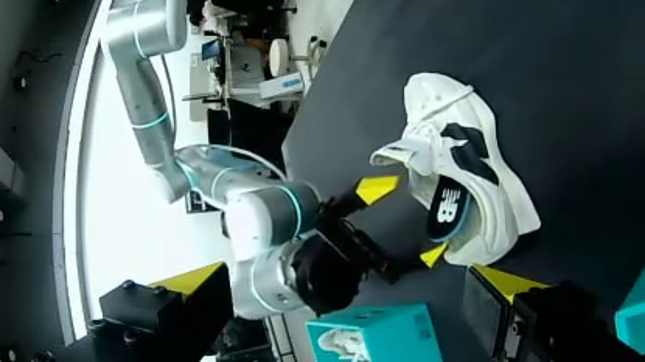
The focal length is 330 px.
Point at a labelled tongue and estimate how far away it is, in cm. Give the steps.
Position in the image: (449, 207)
Edge pixels: (438, 242), (458, 181)
Span in pixels = sqrt((458 - 438)**2 + (242 - 181)**2) = 64 px
Actual span ~ 7.4 cm
Distance = focal length * actual span / span in pixels = 330 * 7.4 / 64 = 38.2 cm
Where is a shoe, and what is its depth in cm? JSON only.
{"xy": [449, 137], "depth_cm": 39.1}
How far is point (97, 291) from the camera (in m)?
2.326
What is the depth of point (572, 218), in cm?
30.3
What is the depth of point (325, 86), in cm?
88.8
